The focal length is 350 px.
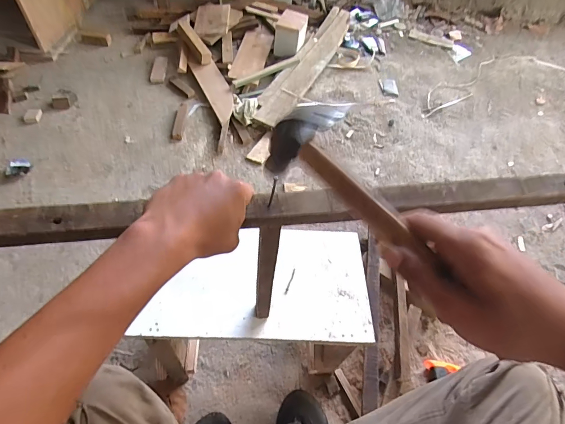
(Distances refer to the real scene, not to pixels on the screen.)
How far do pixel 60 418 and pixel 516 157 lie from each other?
4.888ft

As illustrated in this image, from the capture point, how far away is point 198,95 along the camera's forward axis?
1.32 meters

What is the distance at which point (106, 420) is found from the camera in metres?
0.34

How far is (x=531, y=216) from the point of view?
44.12 inches

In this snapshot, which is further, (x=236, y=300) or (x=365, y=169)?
(x=365, y=169)

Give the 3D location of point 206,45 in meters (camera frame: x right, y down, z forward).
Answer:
(-0.312, -0.678, 1.452)

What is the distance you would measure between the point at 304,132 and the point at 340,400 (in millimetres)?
701

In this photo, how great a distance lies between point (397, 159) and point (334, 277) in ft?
2.38

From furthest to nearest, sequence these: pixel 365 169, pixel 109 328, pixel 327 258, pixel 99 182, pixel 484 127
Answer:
pixel 484 127 > pixel 365 169 > pixel 99 182 > pixel 327 258 > pixel 109 328

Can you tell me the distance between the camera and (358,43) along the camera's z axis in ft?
5.57

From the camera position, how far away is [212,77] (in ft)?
4.49

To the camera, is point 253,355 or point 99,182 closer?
point 253,355

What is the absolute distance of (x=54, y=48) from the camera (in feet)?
4.75

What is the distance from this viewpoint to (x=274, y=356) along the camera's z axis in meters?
0.81

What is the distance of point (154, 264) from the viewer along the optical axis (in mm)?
272

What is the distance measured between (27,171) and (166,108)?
48.4 cm

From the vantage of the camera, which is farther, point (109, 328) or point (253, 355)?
point (253, 355)

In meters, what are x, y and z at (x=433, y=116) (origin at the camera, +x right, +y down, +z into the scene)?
(0.603, -0.381, 1.426)

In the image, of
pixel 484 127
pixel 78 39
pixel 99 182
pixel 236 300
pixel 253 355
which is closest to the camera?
pixel 236 300

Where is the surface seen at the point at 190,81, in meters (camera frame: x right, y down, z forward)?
(-0.352, -0.499, 1.366)

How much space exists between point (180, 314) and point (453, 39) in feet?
6.07

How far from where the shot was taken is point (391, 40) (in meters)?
1.74

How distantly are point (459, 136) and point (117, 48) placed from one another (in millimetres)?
1439
